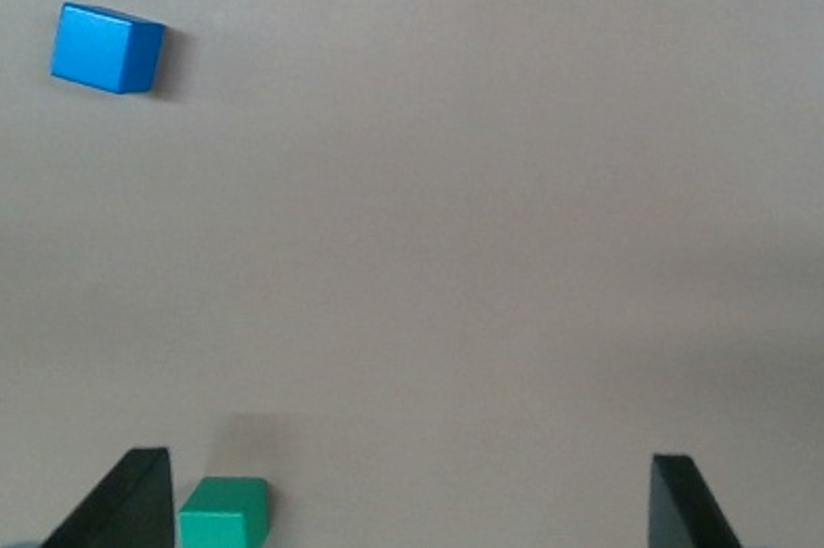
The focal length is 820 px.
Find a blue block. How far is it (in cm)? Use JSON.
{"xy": [106, 49], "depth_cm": 53.4}
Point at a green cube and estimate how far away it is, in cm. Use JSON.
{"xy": [223, 519], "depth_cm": 57.8}
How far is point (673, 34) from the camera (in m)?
0.563
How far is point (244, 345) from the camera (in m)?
0.610
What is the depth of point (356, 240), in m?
0.594
